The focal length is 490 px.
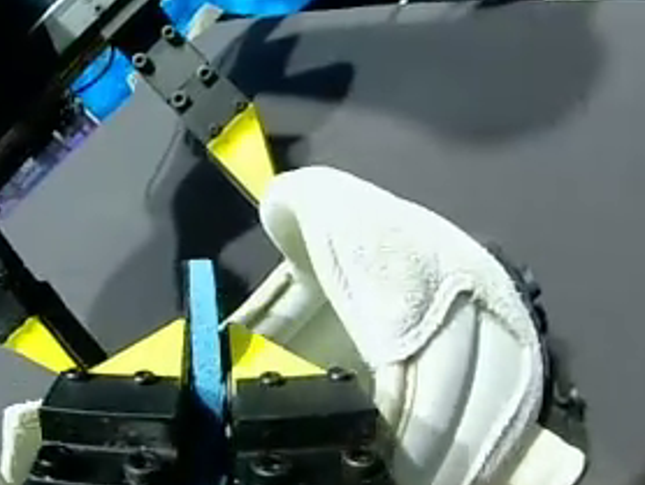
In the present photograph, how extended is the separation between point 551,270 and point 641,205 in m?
0.049

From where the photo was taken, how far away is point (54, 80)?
0.148 meters

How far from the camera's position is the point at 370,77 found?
368 millimetres

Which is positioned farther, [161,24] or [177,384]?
[161,24]

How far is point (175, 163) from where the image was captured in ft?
1.561

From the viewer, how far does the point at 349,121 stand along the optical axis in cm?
34.6

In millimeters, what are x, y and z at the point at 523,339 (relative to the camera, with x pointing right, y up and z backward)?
(46, -23, -104)

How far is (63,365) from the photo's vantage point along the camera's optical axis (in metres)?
0.154

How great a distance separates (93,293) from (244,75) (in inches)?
11.66

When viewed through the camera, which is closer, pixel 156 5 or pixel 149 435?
pixel 149 435

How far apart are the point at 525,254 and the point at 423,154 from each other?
0.331 feet

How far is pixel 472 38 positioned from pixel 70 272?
1.365 ft

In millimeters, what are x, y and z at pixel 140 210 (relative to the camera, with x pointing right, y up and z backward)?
(-173, 28, -446)

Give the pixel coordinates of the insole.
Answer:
(200, 330)

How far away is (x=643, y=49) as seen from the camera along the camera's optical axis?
0.218 metres

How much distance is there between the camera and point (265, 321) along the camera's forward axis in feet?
0.431

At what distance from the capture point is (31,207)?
700 mm

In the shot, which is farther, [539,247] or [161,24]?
[539,247]
